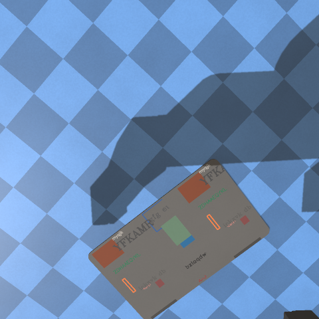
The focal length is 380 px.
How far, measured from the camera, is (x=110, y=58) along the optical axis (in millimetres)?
181

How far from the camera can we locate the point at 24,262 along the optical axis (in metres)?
0.198

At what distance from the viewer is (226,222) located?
209 millimetres

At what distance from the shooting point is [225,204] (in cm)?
20.6

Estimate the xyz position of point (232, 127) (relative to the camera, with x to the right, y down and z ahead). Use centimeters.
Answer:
(3.7, -1.6, 19.8)

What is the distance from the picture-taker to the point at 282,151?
20.5cm

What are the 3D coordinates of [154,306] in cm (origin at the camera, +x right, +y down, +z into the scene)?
(-0.3, 8.2, 21.4)

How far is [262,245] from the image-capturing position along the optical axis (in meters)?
0.216

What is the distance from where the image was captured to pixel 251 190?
20.8cm

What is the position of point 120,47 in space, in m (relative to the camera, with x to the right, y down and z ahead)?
(-0.019, -0.053, 0.181)

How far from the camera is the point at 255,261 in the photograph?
0.218 m

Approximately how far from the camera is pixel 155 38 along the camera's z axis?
18.3cm
